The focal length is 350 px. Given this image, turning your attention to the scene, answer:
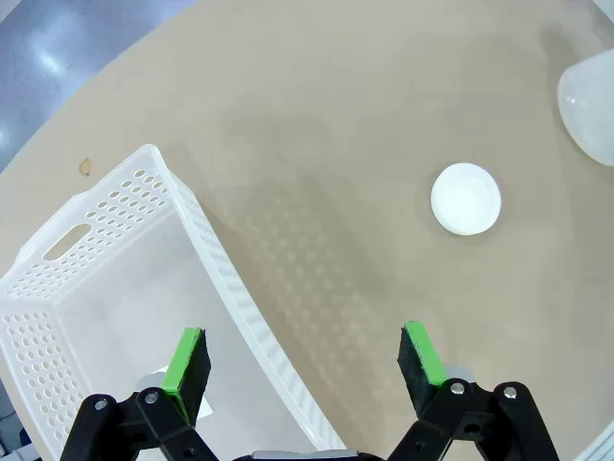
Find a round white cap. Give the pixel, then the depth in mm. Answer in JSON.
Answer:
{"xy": [465, 197], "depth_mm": 240}

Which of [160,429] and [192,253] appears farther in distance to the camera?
[192,253]

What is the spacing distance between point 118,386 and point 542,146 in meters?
0.430

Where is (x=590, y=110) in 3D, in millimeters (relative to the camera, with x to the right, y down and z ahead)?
(281, -123, 243)

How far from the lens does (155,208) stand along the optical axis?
26.0cm

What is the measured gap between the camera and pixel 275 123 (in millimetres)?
271

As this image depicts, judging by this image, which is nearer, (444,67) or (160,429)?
(160,429)

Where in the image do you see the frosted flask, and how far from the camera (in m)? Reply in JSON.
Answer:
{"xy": [589, 105], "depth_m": 0.243}

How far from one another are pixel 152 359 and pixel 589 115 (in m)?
0.463

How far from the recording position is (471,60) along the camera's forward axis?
0.865 feet

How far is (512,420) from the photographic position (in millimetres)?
75

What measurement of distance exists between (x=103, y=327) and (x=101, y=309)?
0.016m

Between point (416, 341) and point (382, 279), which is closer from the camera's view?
point (416, 341)

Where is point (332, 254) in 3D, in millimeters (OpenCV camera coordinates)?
(19, 14, 253)

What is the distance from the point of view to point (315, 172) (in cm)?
26.2

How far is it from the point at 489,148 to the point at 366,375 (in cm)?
20.5

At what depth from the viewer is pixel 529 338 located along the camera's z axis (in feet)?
0.752

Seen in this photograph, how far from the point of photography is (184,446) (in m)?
0.073

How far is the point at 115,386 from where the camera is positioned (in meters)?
0.258
